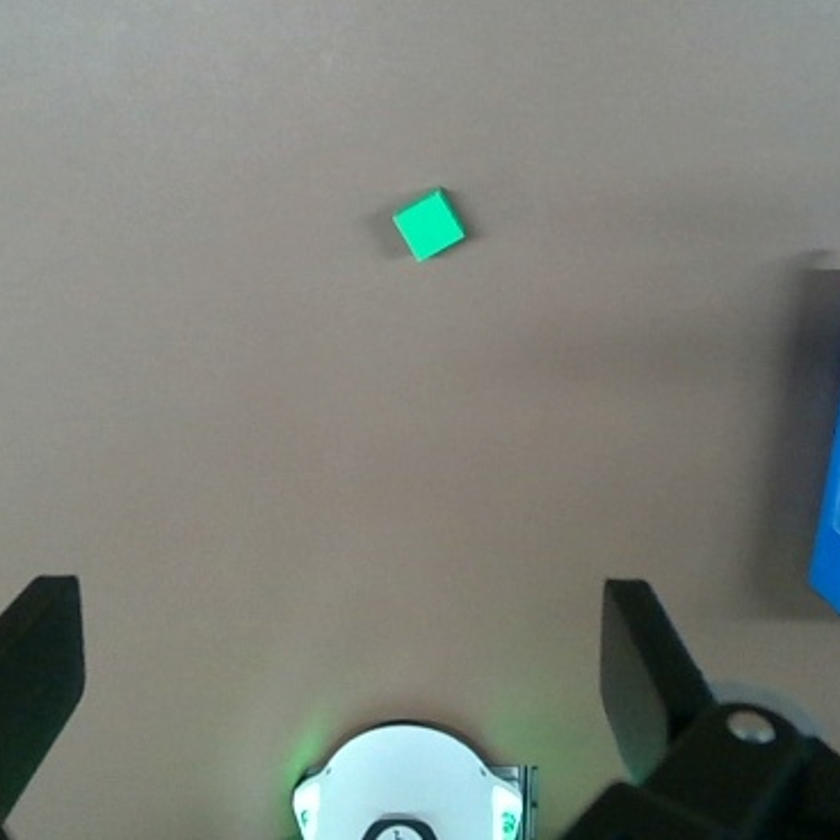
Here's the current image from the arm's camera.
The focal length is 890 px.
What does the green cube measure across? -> 36 millimeters
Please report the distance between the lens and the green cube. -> 589 millimeters
